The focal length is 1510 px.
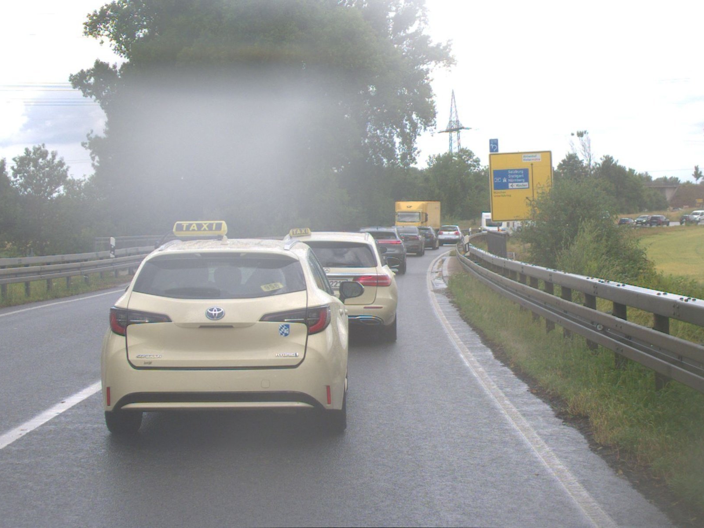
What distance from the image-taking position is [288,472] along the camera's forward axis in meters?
9.79

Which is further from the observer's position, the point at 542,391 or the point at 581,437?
the point at 542,391

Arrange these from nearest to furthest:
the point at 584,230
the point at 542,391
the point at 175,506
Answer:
the point at 175,506 → the point at 542,391 → the point at 584,230

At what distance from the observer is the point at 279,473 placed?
32.2 feet

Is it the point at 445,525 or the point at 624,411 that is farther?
the point at 624,411

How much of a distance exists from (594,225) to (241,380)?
28645 mm

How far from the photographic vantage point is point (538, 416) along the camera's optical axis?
1236 centimetres

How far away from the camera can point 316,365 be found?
400 inches

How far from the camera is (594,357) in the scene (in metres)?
16.0

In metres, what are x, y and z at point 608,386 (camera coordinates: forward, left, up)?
(12.71, -2.17, -1.03)

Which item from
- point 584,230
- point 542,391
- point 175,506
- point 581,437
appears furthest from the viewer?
point 584,230

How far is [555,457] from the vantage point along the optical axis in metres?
10.2

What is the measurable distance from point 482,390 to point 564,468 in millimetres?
4636

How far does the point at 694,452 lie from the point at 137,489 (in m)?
3.65

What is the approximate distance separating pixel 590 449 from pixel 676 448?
106 centimetres

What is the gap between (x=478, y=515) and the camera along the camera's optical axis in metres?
8.13

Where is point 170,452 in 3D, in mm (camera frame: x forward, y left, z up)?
(10408, 1255, -1291)

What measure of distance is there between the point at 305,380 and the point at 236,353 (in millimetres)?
501

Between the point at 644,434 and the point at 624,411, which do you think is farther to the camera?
the point at 624,411

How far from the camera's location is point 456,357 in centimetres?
1812

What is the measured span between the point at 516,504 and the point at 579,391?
485 centimetres

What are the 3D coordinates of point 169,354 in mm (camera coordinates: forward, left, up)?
(10177, 1233, -605)

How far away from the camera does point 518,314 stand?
23.3 m
